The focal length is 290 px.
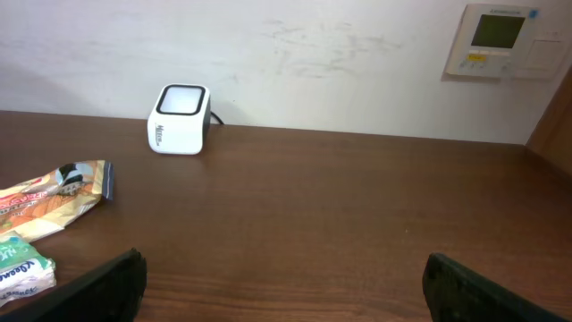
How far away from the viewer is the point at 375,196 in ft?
1.411

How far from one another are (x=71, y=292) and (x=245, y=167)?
1.348 feet

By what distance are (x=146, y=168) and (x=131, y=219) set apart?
0.120 m

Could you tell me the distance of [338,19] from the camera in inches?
21.05

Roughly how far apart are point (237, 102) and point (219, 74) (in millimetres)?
66

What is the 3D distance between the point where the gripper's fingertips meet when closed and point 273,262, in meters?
0.227

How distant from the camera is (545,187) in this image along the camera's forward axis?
0.496m

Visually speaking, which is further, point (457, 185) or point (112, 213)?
point (457, 185)

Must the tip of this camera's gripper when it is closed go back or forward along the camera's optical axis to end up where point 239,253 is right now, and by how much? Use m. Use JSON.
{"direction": "forward", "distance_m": 0.220}

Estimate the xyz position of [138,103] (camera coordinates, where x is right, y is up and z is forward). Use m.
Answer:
(-0.304, 0.119, 0.608)

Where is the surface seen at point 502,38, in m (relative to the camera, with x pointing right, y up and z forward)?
(0.425, 0.234, 0.556)

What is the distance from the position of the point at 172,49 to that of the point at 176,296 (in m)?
0.462

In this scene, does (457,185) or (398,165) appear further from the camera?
(398,165)

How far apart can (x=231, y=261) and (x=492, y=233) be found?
33.6cm

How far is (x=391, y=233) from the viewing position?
361mm

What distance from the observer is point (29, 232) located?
29.6 centimetres

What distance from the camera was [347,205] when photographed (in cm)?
40.6

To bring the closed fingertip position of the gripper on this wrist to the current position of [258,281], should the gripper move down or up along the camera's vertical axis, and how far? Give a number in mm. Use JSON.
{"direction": "down", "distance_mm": 85}

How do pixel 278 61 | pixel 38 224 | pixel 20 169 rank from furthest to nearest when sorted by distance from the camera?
pixel 278 61 > pixel 20 169 > pixel 38 224

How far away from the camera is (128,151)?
49.4cm

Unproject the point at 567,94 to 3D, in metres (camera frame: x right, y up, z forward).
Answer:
(0.575, 0.133, 0.584)

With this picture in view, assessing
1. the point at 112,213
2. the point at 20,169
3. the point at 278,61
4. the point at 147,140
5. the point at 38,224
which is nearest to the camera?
the point at 38,224

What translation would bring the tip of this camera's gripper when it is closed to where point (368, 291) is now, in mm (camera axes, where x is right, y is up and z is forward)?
(84, -95, 190)

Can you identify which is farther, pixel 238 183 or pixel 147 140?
pixel 147 140

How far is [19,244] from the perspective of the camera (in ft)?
0.862

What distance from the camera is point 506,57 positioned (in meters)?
0.572

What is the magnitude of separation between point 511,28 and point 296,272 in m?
0.610
